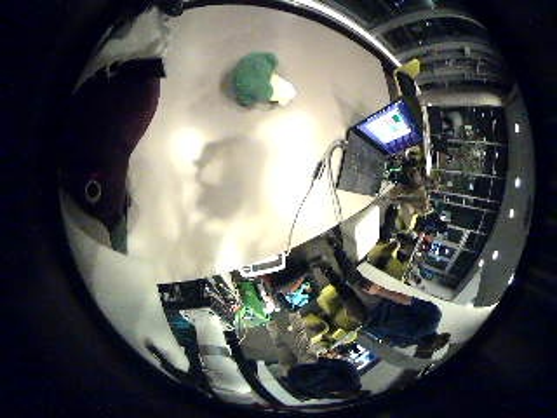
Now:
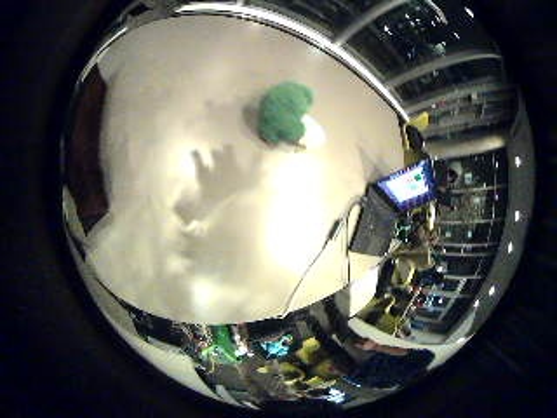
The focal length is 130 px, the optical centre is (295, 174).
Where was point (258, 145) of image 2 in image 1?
[237, 109]
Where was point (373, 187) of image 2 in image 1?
[353, 130]
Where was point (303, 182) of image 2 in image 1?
[283, 132]
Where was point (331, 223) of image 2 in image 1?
[315, 165]
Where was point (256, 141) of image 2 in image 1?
[235, 107]
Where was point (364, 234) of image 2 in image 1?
[350, 174]
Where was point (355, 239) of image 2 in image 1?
[341, 179]
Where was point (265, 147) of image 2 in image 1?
[243, 109]
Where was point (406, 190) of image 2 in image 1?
[388, 132]
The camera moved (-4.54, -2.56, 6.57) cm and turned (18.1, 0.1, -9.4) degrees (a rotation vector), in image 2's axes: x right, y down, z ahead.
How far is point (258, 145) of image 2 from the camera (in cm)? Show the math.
Same point in image 1: (237, 109)
Lens distortion: too large to triangulate
Depth ≈ 27.2 cm
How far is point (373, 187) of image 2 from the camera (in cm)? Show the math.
Same point in image 1: (353, 130)
Lens distortion: too large to triangulate
Depth ≈ 44.9 cm
